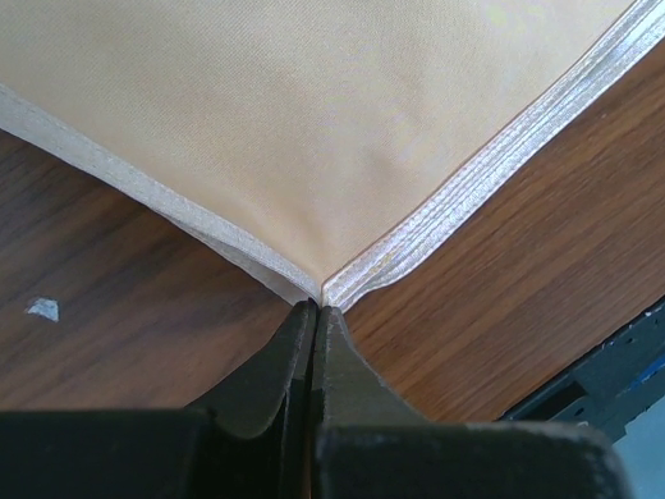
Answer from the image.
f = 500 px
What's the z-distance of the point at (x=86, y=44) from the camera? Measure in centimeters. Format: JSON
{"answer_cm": 10.2}
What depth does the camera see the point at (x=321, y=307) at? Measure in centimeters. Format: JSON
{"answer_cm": 13.8}
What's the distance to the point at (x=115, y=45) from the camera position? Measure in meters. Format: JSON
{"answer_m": 0.104}
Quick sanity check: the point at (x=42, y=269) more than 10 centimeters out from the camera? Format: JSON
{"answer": true}
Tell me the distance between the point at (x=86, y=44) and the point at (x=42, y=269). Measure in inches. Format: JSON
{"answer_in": 2.3}
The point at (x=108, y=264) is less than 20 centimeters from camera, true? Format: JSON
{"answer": true}
